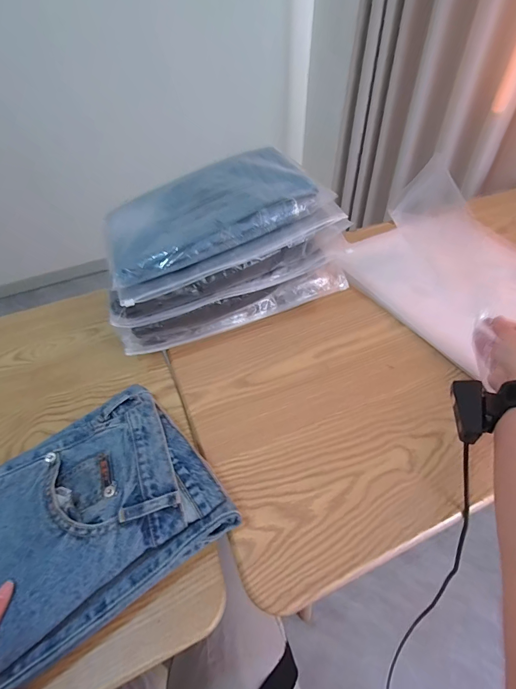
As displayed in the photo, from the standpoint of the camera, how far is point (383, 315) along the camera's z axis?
0.61m

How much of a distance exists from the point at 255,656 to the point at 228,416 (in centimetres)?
32.4

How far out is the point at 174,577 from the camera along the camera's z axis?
0.36 metres

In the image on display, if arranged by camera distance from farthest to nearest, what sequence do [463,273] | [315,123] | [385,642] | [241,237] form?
[315,123] → [385,642] → [463,273] → [241,237]

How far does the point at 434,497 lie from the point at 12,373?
0.63 meters

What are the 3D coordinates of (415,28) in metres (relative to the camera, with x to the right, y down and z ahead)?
(0.499, -1.003, 1.097)

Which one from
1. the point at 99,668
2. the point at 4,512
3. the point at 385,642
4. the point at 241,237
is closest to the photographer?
the point at 99,668

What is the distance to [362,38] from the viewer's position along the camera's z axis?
123.4 centimetres

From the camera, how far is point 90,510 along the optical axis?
350mm

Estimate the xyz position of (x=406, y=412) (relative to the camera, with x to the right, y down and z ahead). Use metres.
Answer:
(0.205, 0.094, 0.476)

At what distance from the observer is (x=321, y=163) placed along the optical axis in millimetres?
2165

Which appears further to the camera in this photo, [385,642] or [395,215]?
[385,642]

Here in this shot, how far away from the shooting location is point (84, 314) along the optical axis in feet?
2.10

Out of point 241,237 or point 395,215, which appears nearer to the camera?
point 241,237

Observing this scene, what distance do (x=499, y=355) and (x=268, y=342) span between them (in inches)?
12.46

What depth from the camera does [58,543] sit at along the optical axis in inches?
12.87

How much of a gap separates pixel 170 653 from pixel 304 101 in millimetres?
2318

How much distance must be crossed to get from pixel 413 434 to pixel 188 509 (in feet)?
0.98

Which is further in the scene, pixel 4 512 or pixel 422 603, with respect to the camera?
pixel 422 603

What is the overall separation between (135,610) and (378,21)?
1671 mm

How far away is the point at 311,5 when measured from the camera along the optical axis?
1646mm

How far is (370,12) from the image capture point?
116.8 centimetres

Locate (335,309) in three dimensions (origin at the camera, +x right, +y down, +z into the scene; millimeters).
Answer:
(140, -64, 622)
